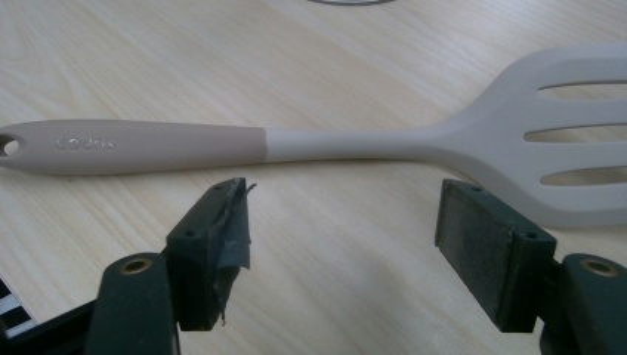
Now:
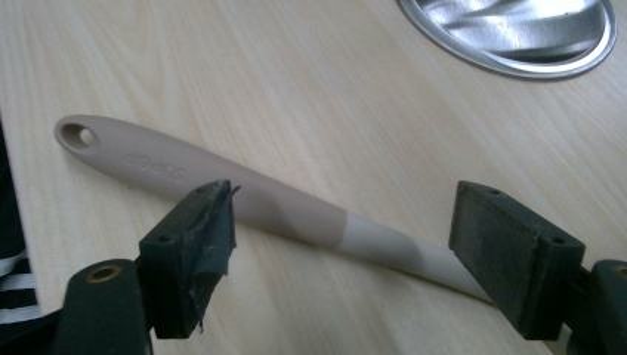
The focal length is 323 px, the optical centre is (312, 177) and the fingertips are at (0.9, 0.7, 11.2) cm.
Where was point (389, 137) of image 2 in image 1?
[285, 74]
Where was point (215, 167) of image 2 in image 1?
[139, 130]
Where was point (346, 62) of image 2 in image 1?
[230, 31]
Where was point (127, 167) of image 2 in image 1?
[60, 156]
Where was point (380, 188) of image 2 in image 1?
[292, 112]
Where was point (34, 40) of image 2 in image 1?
out of view
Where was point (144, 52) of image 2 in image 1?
[42, 73]
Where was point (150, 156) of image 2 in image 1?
[77, 136]
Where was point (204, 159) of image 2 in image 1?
[124, 126]
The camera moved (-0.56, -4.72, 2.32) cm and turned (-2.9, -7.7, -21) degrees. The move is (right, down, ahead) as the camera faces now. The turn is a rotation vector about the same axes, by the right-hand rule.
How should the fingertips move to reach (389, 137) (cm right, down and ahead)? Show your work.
Match in image 1: (285, 74)
Lens distortion: small
Corrected for the turn = (285, 74) rotated by (2.9, 7.7, 21) degrees = (370, 60)
Disparity in y = 60 - 137 = -77 px
Pixels from centre = 60 - 177 = -117 px
Depth = (focal length · move down - pixels from centre · move ahead) / disparity = (323 · (-4.72) - (-117) · 2.32) / (-77) = (-1524.56 - (-271.44)) / (-77) = -1253.12 / (-77) = 16.3 cm
Right of the camera = (x - centre x) · depth / focal length = (389 - 312) · 16.3 / 323 = 3.9 cm
Down from the camera = (y - centre y) · depth / focal length = (137 - 177) · 16.3 / 323 = -2.0 cm
From the fingertips = (right, down, depth) - fingertips = (3.9, -2.0, 16.3) - (0.9, 0.7, 11.2) = (3.0, -2.7, 5.1) cm
Between the fingers? no
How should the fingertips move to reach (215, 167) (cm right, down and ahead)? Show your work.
Match in image 1: (139, 130)
Lens distortion: small
Corrected for the turn = (139, 130) rotated by (2.9, 7.7, 21) degrees = (218, 68)
Disparity in y = 68 - 167 = -99 px
Pixels from centre = 68 - 177 = -109 px
Depth = (focal length · move down - pixels from centre · move ahead) / disparity = (323 · (-4.72) - (-109) · 2.32) / (-99) = (-1524.56 - (-252.88)) / (-99) = -1271.68 / (-99) = 12.8 cm
Right of the camera = (x - centre x) · depth / focal length = (215 - 312) · 12.8 / 323 = -3.8 cm
Down from the camera = (y - centre y) · depth / focal length = (167 - 177) · 12.8 / 323 = -0.4 cm
From the fingertips = (right, down, depth) - fingertips = (-3.8, -0.4, 12.8) - (0.9, 0.7, 11.2) = (-4.7, -1.1, 1.6) cm
Between the fingers? no
